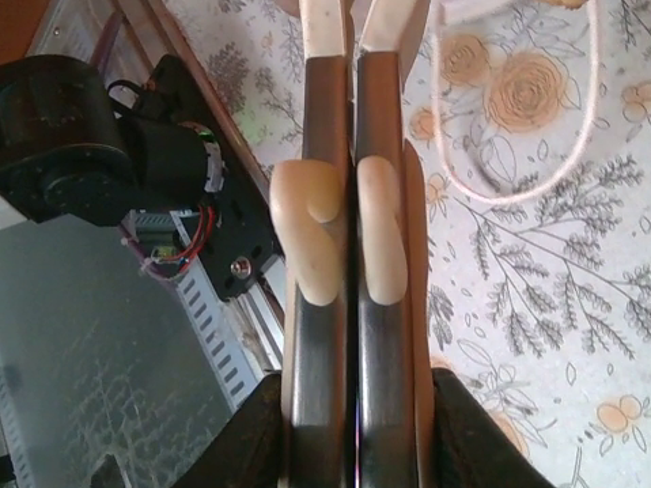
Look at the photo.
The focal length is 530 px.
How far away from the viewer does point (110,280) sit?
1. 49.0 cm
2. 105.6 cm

1

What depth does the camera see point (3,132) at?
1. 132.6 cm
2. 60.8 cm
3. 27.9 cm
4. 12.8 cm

3

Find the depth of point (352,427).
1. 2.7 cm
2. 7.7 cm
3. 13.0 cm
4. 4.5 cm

2

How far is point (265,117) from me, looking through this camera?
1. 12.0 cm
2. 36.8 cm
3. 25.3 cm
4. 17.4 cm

2

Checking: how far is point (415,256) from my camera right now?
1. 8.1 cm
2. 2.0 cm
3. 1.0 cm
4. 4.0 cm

1

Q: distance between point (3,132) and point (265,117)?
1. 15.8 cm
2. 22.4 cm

1

